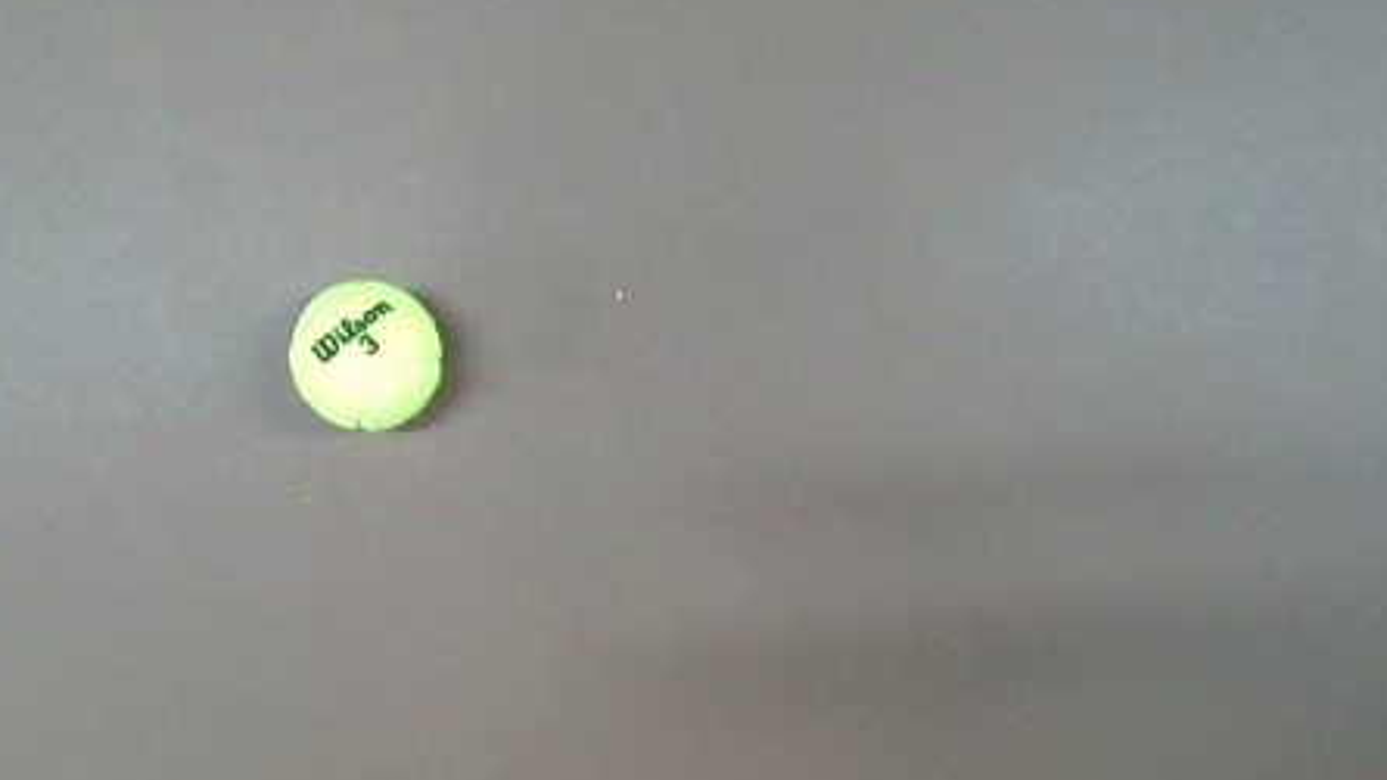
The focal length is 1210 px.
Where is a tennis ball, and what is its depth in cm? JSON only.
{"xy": [368, 343], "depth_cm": 52.8}
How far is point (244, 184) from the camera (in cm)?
57.8
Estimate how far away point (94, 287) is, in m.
0.583
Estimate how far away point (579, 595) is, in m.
0.608
